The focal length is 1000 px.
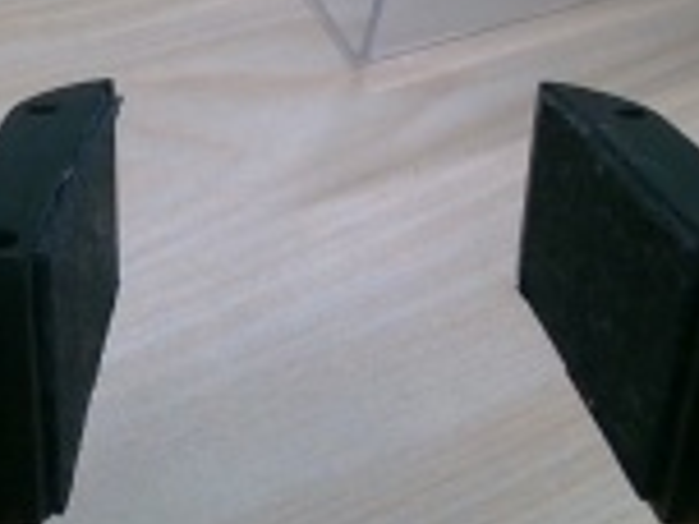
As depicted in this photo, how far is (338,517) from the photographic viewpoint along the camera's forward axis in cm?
17.6

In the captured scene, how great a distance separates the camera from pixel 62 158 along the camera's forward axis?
9.3cm

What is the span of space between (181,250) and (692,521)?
127mm

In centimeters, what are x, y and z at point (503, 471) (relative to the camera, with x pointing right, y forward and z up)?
(2.7, 18.7, -3.7)

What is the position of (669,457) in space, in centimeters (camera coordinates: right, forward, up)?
(2.7, 8.9, -1.6)

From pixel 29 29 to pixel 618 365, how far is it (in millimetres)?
171

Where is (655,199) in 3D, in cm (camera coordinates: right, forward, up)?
(2.6, 8.9, 0.6)

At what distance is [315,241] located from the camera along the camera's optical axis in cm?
20.5

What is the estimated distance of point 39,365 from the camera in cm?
8.1

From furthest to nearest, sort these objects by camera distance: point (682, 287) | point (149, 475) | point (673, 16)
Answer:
point (673, 16)
point (149, 475)
point (682, 287)

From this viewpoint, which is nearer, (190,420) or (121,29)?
(190,420)

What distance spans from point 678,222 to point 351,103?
14.8cm

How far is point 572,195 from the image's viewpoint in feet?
0.341

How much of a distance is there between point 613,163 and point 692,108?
163 millimetres

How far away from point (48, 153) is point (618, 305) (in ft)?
0.181

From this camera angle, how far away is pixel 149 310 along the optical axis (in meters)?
0.189

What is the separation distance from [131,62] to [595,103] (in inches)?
5.45

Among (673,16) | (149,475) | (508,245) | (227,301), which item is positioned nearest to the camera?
(149,475)

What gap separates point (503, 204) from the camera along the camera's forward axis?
0.220 meters

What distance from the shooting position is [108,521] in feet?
0.550

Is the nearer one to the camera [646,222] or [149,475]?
[646,222]

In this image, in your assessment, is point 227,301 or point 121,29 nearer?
point 227,301

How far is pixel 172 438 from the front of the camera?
0.177 m
